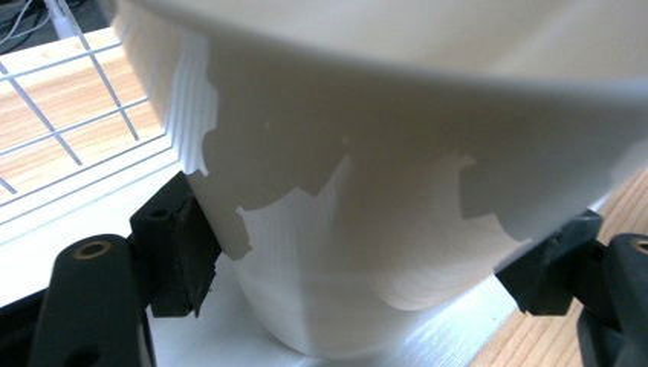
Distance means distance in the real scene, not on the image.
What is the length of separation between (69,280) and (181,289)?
22mm

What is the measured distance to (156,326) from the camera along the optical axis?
0.093 metres

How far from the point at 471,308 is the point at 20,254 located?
0.165 metres

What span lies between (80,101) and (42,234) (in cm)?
9.7

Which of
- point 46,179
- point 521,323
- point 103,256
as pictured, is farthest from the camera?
point 46,179

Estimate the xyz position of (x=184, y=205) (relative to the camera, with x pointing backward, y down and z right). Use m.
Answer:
(-0.076, 0.005, -0.032)

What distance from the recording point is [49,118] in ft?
0.591

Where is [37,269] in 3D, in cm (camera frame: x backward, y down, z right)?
(-12.0, 3.1, -10.5)

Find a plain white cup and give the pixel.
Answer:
[382,190]

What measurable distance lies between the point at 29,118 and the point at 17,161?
0.116 feet

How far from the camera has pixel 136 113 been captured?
0.183 metres

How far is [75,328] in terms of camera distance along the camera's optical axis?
5.0 cm

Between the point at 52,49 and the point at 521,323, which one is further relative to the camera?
the point at 52,49

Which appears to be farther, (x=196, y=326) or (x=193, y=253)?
(x=196, y=326)

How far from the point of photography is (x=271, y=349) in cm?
9.1

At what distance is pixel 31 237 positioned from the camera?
127 millimetres

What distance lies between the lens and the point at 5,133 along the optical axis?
172mm

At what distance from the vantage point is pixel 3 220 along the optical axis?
0.432 ft
